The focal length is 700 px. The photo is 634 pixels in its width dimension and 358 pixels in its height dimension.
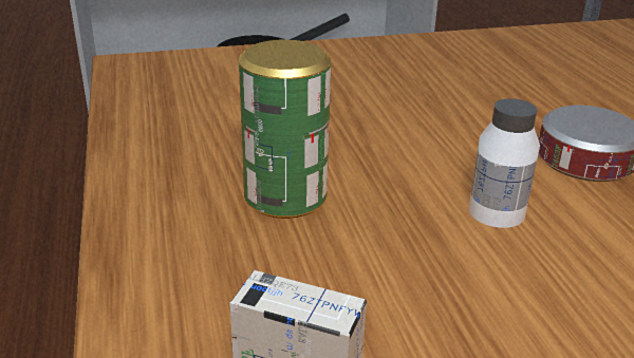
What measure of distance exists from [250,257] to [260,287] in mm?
128

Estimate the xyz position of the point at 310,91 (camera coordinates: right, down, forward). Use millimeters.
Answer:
(-5, -61, 485)

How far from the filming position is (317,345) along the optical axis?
35.2 centimetres

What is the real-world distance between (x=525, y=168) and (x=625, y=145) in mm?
125

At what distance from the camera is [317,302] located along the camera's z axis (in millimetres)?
360

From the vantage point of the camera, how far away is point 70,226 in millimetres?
1617

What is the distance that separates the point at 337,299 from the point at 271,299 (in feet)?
0.112

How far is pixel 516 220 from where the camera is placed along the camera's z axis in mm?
532

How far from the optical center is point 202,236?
0.517 metres

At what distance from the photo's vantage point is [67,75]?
2.359 metres

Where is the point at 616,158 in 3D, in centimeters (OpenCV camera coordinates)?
(24.6, -1.7, 57.8)

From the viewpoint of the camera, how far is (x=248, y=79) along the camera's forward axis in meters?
0.485

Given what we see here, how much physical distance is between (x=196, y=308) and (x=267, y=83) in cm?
15.7

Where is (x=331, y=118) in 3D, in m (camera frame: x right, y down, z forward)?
(0.014, -0.059, 0.686)

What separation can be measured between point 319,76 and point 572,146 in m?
0.236

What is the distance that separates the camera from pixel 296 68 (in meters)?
0.477

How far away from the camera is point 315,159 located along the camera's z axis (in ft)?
1.697

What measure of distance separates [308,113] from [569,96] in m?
0.372
